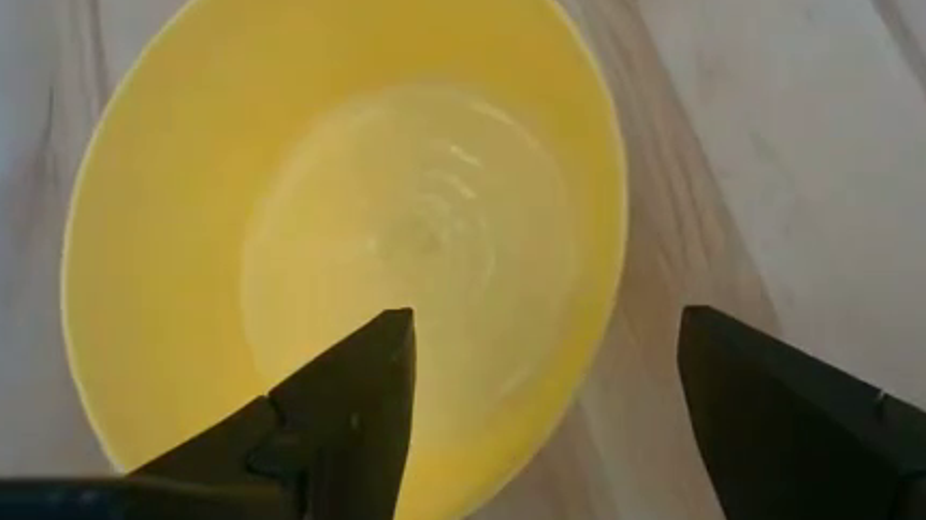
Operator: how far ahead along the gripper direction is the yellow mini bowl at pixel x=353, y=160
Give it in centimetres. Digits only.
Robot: 7.5
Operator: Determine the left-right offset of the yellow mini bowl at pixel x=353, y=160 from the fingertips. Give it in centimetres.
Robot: left 4.5
